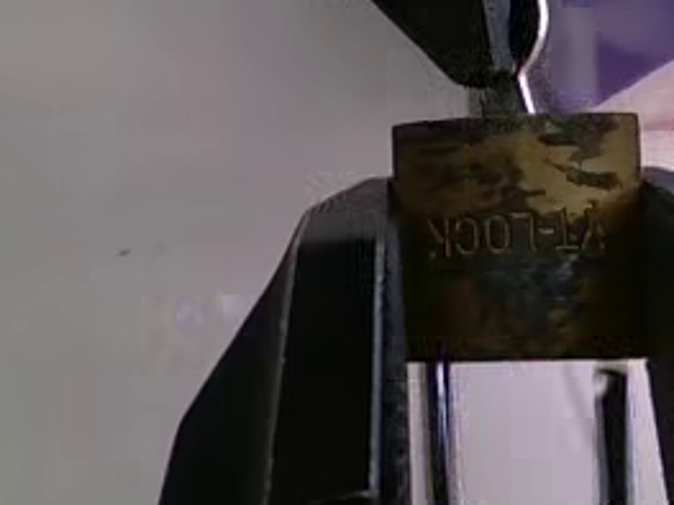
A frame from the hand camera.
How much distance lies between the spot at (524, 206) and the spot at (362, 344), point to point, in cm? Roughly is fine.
3
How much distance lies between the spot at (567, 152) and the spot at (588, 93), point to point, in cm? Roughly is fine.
20
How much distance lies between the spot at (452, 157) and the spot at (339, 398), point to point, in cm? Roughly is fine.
3
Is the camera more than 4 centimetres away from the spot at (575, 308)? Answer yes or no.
Yes
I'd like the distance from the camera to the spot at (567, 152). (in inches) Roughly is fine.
4
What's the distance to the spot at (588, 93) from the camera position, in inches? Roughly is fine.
11
